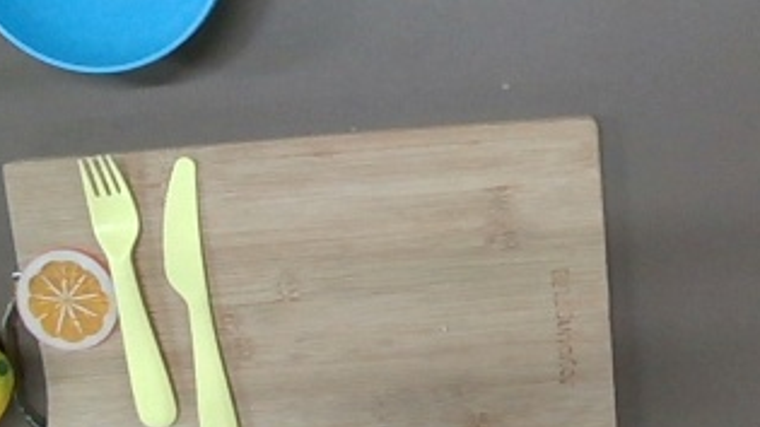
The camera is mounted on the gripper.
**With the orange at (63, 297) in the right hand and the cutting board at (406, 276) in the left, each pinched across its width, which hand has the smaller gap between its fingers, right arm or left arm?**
right arm

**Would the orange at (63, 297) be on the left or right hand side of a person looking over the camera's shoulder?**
left

